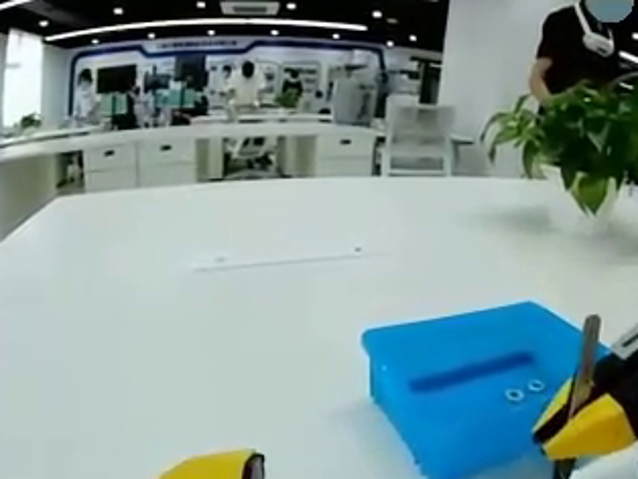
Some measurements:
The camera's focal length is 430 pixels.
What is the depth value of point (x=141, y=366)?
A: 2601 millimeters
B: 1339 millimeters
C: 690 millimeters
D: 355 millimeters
D
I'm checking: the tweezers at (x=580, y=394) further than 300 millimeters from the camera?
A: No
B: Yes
A
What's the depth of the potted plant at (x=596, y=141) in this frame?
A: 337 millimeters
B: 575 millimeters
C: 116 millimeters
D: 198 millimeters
B
